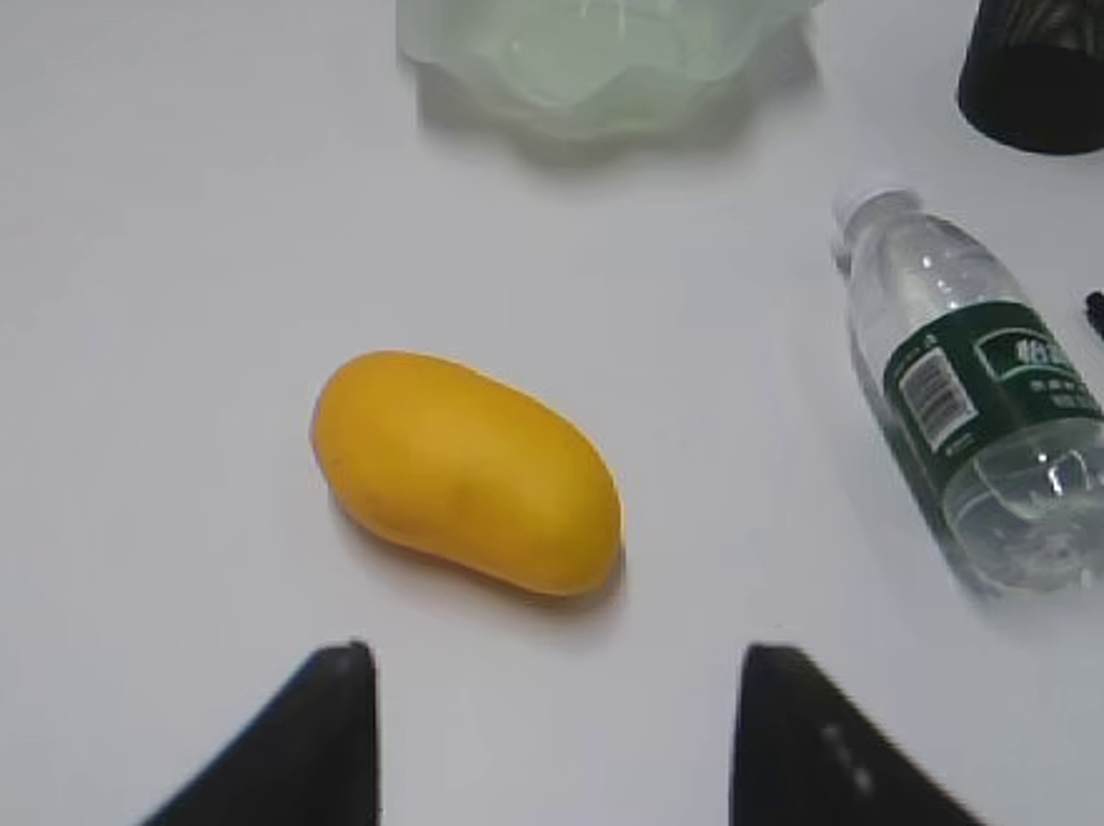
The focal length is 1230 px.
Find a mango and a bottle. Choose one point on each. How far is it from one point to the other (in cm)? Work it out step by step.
Mango: at (444, 461), depth ≈ 39.2 cm
Bottle: at (1040, 486), depth ≈ 38.0 cm
Gap in the image plane ≈ 18.4 cm
Depth gap = 39.2 − 38.0 = 1.2 cm
Total distance = √(gap in the image plane² + depth gap²) = √(18.4² + 1.2²) = 18.4 cm
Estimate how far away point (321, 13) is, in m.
0.66
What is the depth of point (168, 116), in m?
0.60
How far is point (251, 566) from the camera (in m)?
0.42
